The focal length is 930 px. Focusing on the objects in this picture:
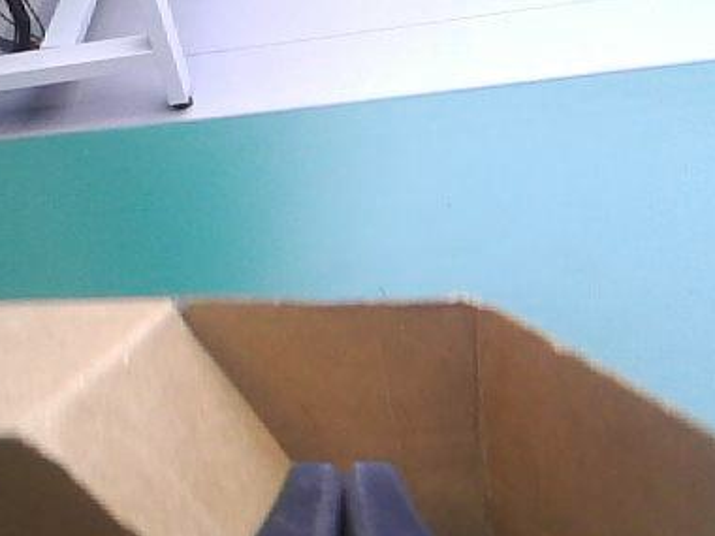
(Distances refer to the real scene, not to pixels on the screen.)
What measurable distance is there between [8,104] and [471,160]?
1483 mm

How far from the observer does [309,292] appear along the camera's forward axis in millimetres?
553

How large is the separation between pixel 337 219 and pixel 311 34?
1423mm

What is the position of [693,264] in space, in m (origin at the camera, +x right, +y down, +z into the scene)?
(0.188, -0.002, 0.530)

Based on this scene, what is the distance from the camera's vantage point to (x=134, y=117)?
1.78 m

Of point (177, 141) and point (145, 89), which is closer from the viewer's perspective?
point (177, 141)

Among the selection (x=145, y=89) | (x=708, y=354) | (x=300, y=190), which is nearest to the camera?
(x=708, y=354)

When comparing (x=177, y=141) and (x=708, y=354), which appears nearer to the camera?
(x=708, y=354)

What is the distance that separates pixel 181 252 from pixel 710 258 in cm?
31.8

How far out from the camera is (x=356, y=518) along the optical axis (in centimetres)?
10.1

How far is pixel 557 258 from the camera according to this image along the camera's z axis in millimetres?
547

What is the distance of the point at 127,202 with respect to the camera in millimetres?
644

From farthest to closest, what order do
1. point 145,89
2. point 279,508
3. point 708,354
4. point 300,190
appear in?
point 145,89 > point 300,190 > point 708,354 > point 279,508

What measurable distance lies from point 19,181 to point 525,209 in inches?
14.44

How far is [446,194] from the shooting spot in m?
0.60

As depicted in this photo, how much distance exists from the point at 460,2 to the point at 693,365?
160.3 centimetres

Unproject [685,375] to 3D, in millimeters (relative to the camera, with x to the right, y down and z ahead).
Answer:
(165, 54, 475)

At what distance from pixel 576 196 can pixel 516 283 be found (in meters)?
0.09

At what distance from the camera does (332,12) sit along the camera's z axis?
2008 mm

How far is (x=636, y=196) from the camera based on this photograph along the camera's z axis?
57.9cm

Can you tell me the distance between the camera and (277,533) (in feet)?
0.32

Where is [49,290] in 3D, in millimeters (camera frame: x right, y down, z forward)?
(-195, 14, 585)
